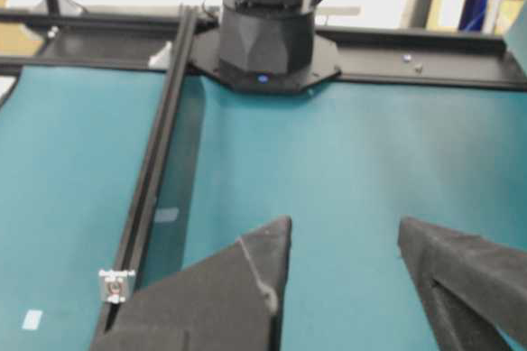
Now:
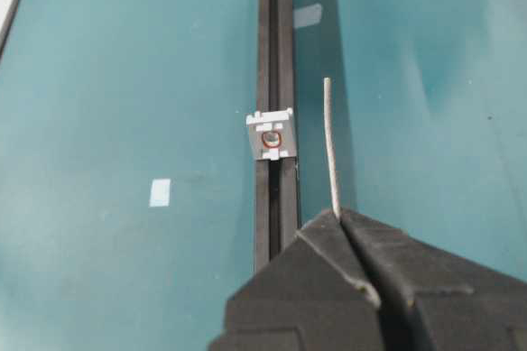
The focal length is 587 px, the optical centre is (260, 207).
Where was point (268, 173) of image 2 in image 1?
[109, 312]
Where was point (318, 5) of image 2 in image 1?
[177, 209]
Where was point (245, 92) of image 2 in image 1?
[111, 259]
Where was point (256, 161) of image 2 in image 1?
[103, 303]
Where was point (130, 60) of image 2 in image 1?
[32, 224]
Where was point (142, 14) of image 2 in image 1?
[48, 194]
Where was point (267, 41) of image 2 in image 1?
[130, 227]
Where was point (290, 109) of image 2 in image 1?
[133, 271]
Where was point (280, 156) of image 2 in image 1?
[119, 301]
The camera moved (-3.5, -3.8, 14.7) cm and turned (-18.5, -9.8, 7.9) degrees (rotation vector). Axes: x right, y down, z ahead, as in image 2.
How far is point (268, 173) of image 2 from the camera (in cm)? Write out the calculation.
Match in image 1: (109, 312)
Lens distortion: small
With the camera's turn undone = (109, 312) rotated by (18.5, 9.8, -7.9) degrees = (216, 133)
Disparity in x = 216 − 268 = -52 px
Pixels from centre = 216 − 260 = -44 px
Depth = (focal length × move right − pixels from centre × move ahead) ÷ disparity = (587 × (-3.5) − (-44) × 14.7) ÷ (-52) = (-2054.5 − (-646.8)) ÷ (-52) = -1407.7 ÷ (-52) = 27.1 cm
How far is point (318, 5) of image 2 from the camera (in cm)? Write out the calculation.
Match in image 1: (177, 209)
Lens distortion: small
With the camera's turn undone = (177, 209) rotated by (18.5, 9.8, -7.9) degrees = (264, 19)
Disparity in x = 264 − 318 = -54 px
Pixels from centre = 264 − 260 = 4 px
Depth = (focal length × move right − pixels from centre × move ahead) ÷ disparity = (587 × (-3.5) − 4 × 14.7) ÷ (-54) = (-2054.5 − 58.8) ÷ (-54) = -2113.3 ÷ (-54) = 39.1 cm
